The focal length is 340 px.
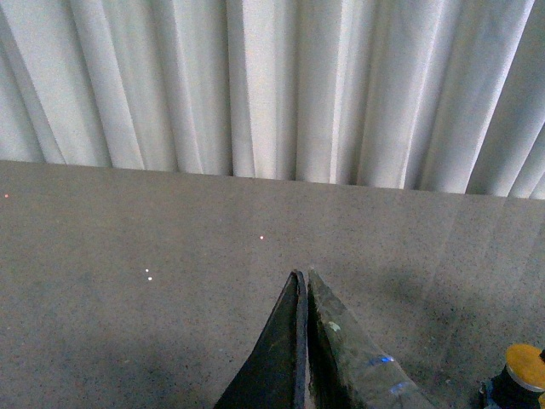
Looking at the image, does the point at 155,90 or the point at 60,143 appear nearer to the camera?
the point at 155,90

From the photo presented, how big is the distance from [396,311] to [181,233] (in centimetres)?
34.3

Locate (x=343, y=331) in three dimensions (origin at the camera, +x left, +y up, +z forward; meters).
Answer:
(-0.015, -0.026, 0.072)

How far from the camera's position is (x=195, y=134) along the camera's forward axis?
0.657 meters

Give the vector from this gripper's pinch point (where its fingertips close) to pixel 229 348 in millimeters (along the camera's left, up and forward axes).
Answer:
(55, -129, 264)

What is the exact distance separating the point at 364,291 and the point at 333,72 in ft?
1.169

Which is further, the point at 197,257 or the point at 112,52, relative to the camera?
the point at 112,52

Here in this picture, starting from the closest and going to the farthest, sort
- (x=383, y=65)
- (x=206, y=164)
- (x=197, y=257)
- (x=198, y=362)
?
(x=198, y=362) < (x=197, y=257) < (x=383, y=65) < (x=206, y=164)

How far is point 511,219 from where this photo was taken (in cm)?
59.8

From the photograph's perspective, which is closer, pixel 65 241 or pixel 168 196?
pixel 65 241

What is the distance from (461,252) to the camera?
51.4cm

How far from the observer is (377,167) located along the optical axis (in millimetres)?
651

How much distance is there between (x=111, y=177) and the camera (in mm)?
737

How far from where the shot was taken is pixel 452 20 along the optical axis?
520mm

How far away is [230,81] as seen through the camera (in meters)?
0.593

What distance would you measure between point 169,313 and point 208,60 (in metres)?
0.428

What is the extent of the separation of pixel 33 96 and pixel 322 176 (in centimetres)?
58.4

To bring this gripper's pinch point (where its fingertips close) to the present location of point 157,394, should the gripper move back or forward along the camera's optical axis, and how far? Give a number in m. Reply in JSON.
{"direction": "forward", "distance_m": 0.221}

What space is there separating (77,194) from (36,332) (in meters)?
0.355

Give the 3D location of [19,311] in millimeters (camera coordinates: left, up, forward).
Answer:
(308, -124, 409)

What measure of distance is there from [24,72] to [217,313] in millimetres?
590

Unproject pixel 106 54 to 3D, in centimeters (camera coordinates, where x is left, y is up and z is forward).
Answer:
(28.8, 27.1, 58.7)

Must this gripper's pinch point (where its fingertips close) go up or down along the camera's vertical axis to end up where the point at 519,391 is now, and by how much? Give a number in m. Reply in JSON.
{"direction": "down", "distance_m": 0.124}

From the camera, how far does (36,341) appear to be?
1.222ft

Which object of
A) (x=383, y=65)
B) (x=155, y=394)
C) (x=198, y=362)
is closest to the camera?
(x=155, y=394)

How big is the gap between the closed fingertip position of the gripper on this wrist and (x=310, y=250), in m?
0.418

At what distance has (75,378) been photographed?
33.6 centimetres
